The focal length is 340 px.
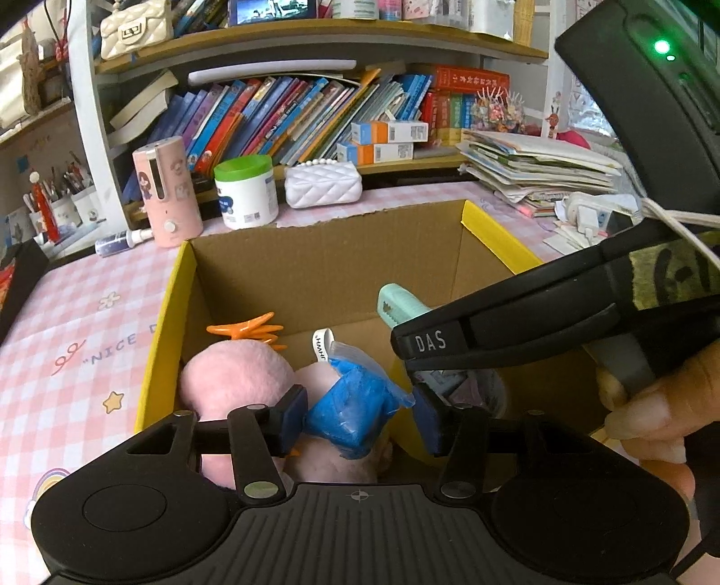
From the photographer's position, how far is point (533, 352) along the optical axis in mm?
81

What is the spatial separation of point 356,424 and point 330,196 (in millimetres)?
463

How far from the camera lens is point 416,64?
2.056 ft

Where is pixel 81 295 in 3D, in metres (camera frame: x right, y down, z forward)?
(-0.431, -0.023, 0.383)

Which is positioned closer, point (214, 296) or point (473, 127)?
point (214, 296)

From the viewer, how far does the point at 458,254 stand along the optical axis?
30.7cm

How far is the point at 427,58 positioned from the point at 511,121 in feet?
0.85

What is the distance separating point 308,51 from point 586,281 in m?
0.70

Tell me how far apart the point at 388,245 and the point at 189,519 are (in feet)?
0.85

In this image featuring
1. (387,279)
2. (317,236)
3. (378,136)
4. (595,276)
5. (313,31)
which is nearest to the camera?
(595,276)

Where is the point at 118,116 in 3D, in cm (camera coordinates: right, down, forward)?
(-43.1, -34.4, 40.4)

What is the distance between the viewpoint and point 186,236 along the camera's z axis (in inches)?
18.41

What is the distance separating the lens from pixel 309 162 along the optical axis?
0.60 metres

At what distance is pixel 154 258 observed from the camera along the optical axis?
44.6 cm

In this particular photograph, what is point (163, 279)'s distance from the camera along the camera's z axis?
1.314ft

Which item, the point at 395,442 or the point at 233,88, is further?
the point at 233,88

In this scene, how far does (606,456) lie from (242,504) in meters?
0.08

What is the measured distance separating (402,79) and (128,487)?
78.0cm

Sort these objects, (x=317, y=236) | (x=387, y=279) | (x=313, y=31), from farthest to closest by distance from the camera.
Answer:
(x=313, y=31) > (x=387, y=279) > (x=317, y=236)

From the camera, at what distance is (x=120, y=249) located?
462 millimetres

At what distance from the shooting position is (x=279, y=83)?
1.676ft

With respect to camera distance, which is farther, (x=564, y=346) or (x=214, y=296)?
(x=214, y=296)

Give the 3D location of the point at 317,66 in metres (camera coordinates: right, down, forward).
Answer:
(-0.081, -0.450, 0.497)
